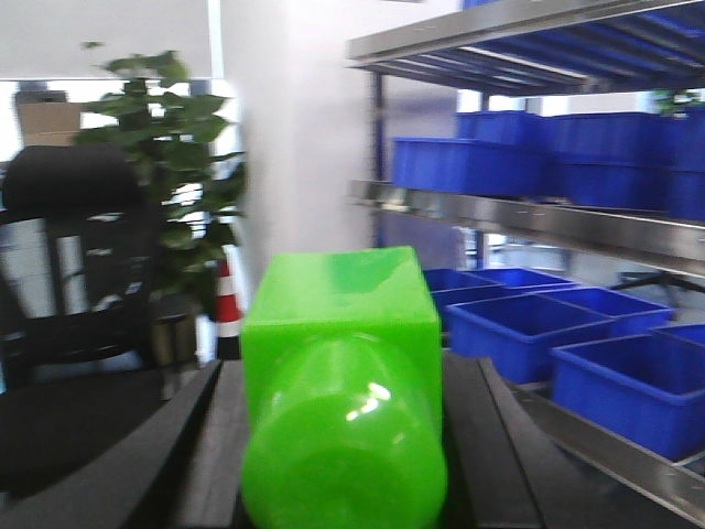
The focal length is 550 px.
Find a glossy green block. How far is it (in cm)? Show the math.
Pixel: (340, 321)
Endpoints: (246, 387), (442, 387)
Apparent span = 442 − 246 = 196 px
True span ≈ 3.0 cm
Depth = focal length × true span / apparent span = 550 × 3.0 / 196 = 8.4 cm
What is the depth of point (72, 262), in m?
1.737
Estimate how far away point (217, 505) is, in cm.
8.1
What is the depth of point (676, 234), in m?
0.969
